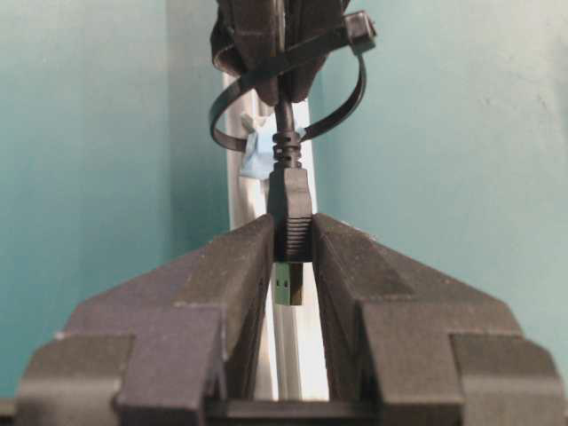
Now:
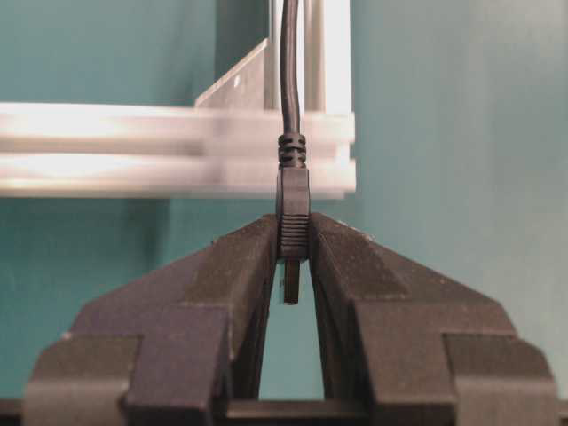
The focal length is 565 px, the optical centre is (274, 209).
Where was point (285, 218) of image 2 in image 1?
moved
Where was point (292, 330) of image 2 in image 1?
out of view
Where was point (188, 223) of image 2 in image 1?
out of view
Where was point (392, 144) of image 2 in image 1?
out of view
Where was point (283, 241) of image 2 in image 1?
moved
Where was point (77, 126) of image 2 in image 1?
out of view
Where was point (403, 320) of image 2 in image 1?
on the gripper
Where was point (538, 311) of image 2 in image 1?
out of view
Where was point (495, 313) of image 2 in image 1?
on the gripper
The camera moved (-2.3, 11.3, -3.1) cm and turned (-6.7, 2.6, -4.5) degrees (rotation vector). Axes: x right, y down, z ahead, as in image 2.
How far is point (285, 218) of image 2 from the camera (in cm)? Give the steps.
In image 1: it moved, so can't triangulate
Depth ≈ 15.7 cm
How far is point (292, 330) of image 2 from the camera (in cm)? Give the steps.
In image 1: out of view, so can't triangulate
Depth ≈ 23.1 cm
